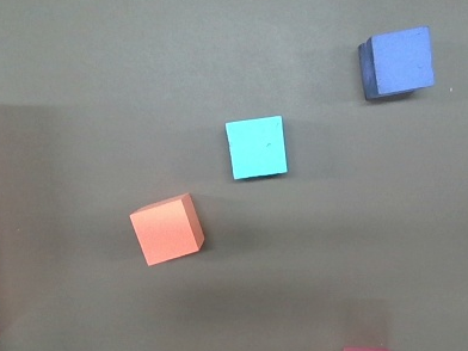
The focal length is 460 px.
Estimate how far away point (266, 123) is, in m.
0.48
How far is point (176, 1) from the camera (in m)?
0.51
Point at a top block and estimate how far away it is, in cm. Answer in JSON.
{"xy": [396, 59], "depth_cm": 46.5}
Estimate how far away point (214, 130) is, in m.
0.54
